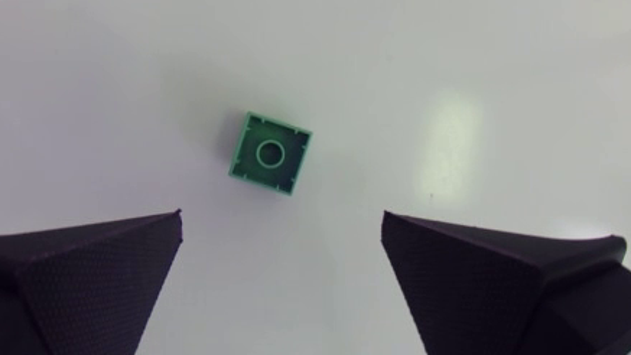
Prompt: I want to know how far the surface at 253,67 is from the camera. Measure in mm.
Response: The depth is 163 millimetres.

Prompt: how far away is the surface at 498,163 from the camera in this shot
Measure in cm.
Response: It's 18.4 centimetres away.

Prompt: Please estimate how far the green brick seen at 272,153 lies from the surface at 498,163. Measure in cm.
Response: Around 13.9 centimetres.

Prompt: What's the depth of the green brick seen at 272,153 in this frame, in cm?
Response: Looks like 15.6 centimetres.

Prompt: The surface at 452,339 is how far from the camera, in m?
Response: Approximately 0.078 metres.

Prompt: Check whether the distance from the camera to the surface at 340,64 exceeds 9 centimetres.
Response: Yes

